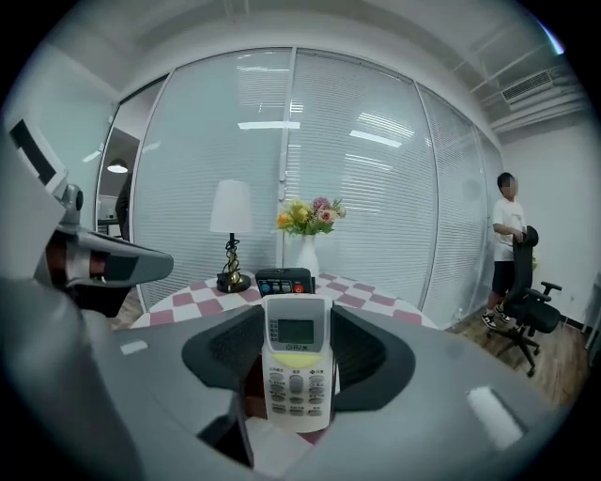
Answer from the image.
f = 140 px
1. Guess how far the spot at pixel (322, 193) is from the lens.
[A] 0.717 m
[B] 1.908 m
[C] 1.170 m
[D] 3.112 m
[A] 0.717 m
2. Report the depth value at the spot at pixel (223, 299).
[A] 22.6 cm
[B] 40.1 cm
[B] 40.1 cm
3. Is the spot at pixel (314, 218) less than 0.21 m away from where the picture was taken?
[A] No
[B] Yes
[A] No
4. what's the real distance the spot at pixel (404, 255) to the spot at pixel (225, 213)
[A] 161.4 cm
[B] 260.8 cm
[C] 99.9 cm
[C] 99.9 cm
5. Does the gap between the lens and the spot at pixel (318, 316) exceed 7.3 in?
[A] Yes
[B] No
[B] No
